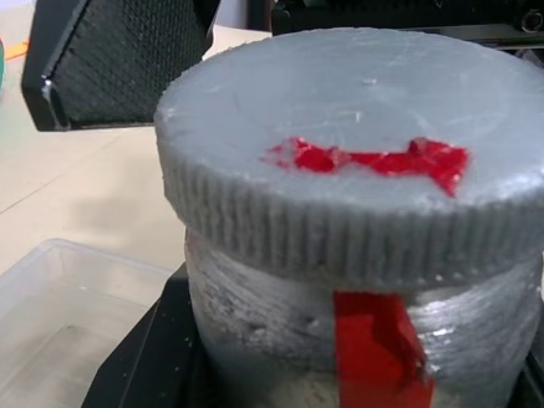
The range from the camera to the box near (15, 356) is 22.5 cm.
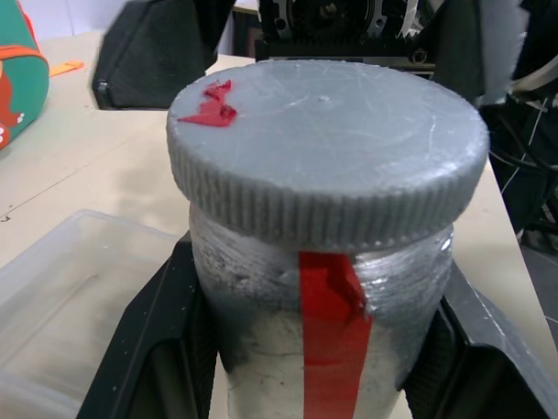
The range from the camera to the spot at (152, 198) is 30.6 cm.
